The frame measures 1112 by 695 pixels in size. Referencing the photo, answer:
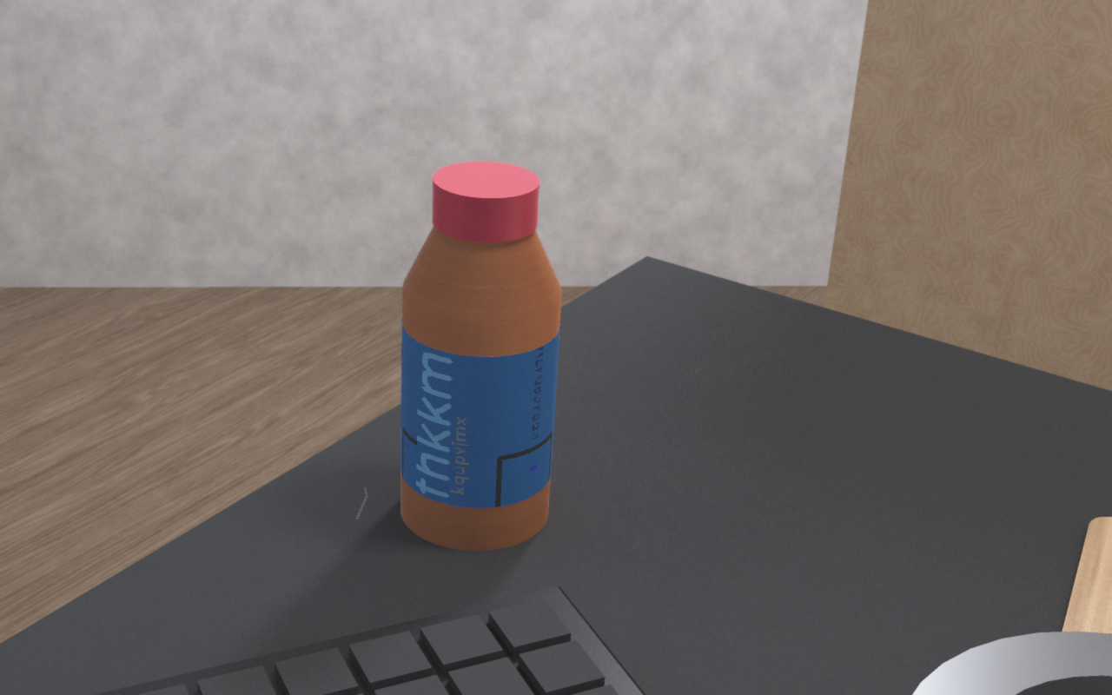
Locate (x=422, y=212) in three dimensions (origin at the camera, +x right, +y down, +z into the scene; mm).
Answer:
(-239, -242, 2734)

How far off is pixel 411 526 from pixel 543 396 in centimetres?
6.0

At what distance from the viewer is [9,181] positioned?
261.4 cm

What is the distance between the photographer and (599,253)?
9.227 feet

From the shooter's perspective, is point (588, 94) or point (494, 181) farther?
point (588, 94)

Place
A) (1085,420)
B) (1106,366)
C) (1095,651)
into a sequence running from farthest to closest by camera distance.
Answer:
(1106,366) → (1085,420) → (1095,651)

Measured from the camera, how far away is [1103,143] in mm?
799

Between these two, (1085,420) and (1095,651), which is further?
(1085,420)

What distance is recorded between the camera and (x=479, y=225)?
41.9 centimetres

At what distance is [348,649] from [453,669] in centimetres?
2.8

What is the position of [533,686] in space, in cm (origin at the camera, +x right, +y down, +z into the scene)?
(-0.5, 8.3, 37.5)

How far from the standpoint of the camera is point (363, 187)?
8.854 feet

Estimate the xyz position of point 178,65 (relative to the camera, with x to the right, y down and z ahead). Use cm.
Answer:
(-63.3, -47.3, 256.3)

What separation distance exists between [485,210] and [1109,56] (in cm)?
48.7

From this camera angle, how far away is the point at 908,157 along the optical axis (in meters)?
0.860

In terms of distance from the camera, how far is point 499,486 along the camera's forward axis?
448 millimetres

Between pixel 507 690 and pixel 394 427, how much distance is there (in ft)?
0.549

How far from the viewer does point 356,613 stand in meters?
0.425

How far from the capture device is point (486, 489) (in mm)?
447

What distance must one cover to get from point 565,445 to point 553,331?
8.5cm

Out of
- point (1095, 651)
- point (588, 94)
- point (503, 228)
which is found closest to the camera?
point (1095, 651)

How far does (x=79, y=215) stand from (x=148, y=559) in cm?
234.2
